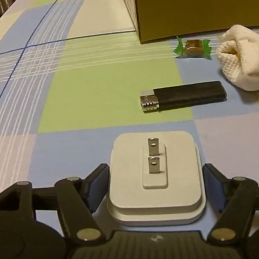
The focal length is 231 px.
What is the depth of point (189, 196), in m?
0.124
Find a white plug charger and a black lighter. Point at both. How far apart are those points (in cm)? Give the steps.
White plug charger: pixel (156, 179), depth ≈ 12.9 cm
Black lighter: pixel (184, 99), depth ≈ 21.1 cm
Offset in the image plane ≈ 5.7 cm
Depth offset = 21.1 - 12.9 = 8.2 cm
Distance = √(offset in the image plane² + depth offset²) = √(5.7² + 8.2²) = 10.0 cm
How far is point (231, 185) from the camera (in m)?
0.101
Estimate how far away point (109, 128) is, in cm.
20.1
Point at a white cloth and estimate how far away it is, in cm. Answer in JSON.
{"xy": [252, 62], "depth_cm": 18.5}
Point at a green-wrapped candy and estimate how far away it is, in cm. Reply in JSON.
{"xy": [193, 48], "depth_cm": 26.0}
